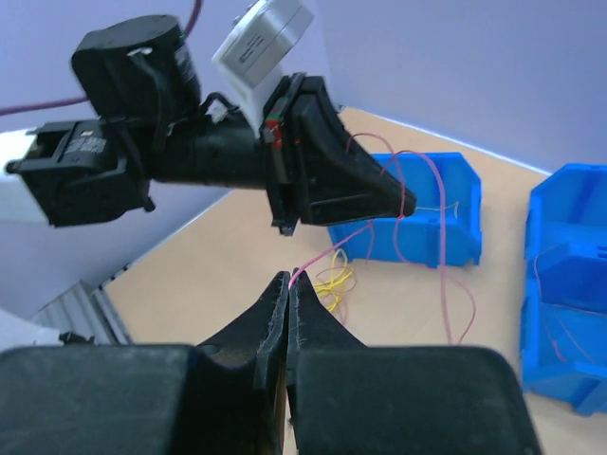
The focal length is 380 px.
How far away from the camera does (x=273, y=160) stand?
24.4cm

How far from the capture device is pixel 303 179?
0.854 ft

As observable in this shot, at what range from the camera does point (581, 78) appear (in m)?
0.53

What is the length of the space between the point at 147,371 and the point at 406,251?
0.57 metres

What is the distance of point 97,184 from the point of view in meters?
0.27

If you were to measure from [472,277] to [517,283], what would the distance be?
2.35 inches

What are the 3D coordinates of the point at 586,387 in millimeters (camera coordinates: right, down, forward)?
(282, 157, 371)

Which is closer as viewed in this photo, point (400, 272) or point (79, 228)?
point (400, 272)

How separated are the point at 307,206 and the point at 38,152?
20.1 cm

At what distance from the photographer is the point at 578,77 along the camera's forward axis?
0.53 metres

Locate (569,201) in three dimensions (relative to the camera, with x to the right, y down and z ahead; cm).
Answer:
(38.9, -4.2, 54.5)

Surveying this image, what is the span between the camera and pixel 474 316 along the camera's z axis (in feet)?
1.71

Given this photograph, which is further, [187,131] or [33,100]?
[33,100]

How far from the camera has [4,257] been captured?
25.88 inches

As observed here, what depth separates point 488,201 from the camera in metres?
0.65

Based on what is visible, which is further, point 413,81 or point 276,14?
point 413,81

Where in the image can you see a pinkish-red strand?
[327, 251]

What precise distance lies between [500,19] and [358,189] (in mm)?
483
